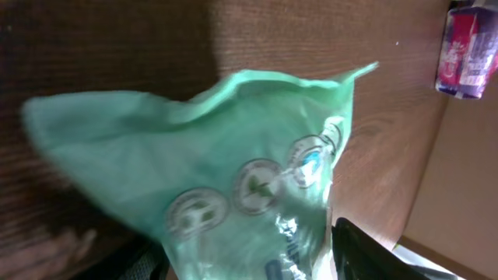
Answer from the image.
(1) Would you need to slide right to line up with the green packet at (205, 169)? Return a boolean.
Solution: false
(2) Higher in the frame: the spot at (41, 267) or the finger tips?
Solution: the finger tips
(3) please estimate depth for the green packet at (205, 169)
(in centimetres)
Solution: approx. 7.9 cm
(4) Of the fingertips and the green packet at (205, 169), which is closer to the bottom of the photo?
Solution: the fingertips
